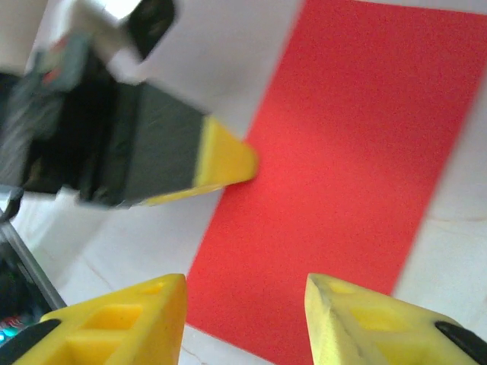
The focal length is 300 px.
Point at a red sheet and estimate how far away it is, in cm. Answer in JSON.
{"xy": [361, 117], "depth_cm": 17.3}
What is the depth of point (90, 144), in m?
0.138
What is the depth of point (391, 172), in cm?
15.9
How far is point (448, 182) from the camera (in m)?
0.144
